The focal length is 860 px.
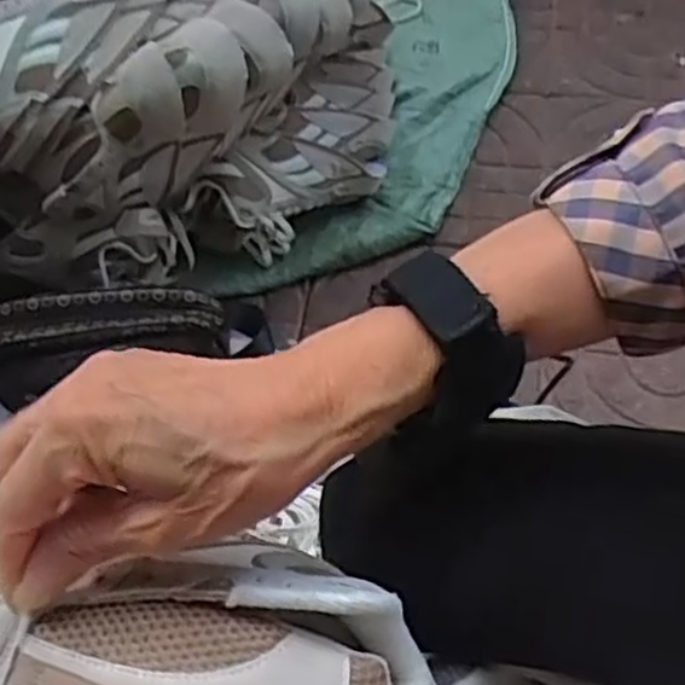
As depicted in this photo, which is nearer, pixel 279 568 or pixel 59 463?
pixel 59 463

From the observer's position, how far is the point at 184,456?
257mm

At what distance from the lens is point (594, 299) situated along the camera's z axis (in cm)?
28.7

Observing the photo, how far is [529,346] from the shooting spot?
292mm

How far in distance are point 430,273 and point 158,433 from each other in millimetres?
101

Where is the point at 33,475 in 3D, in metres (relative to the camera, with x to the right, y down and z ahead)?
(-0.093, 0.040, 0.258)

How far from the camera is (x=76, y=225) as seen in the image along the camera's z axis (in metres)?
0.814

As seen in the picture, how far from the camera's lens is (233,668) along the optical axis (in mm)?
287

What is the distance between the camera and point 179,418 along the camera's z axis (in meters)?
0.259

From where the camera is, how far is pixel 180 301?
0.766m

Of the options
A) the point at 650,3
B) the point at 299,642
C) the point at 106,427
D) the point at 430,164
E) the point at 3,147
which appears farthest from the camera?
the point at 650,3

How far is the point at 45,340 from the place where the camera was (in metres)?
0.734

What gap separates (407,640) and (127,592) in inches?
4.23

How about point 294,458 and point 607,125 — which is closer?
point 294,458

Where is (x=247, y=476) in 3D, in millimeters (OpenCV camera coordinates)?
(-29, 40, 258)

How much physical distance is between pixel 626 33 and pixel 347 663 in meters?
1.011

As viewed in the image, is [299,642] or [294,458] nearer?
[294,458]

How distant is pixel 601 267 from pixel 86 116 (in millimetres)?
552

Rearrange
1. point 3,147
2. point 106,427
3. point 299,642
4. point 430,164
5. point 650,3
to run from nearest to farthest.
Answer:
point 106,427, point 299,642, point 3,147, point 430,164, point 650,3

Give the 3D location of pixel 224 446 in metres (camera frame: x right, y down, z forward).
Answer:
(-0.035, 0.031, 0.257)

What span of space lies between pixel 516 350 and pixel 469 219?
716 millimetres

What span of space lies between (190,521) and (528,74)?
0.946 metres

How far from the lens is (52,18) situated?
0.706 meters
